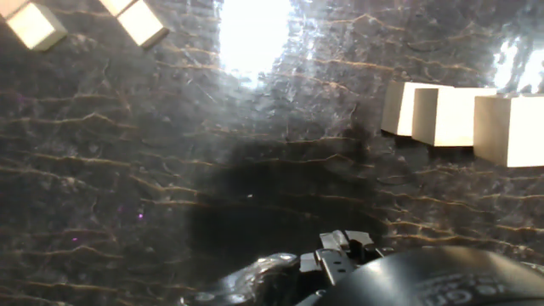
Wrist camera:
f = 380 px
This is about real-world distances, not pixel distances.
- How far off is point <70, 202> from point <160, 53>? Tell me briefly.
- Close to 187 millimeters.
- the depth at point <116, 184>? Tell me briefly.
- Point <116, 184> sits about 414 millimeters away.
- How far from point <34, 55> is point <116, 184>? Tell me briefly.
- It's about 150 millimeters.
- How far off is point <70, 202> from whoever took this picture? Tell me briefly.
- That's 415 millimeters.
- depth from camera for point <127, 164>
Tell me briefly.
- Maybe 410 millimeters.
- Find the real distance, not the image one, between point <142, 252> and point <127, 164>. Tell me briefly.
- That's roughly 102 millimeters.
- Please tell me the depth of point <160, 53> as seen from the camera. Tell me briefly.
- I'd estimate 390 millimeters.
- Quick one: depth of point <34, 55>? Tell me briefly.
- Estimated at 383 millimeters.
